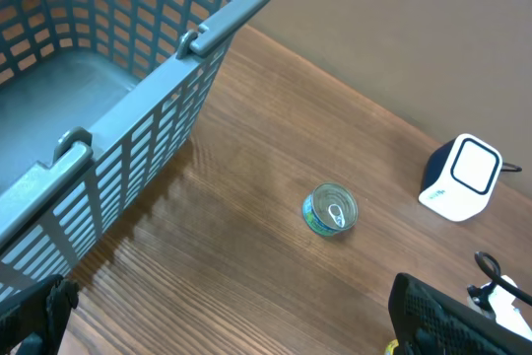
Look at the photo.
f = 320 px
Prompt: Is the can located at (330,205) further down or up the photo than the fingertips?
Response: Up.

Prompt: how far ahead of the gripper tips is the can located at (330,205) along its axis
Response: 336 millimeters.

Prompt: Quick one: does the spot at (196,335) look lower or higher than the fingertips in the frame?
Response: Lower.

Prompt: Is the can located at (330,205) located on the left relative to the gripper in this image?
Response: No.

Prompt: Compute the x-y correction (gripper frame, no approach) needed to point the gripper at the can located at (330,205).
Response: 147 millimeters right and 172 millimeters down.

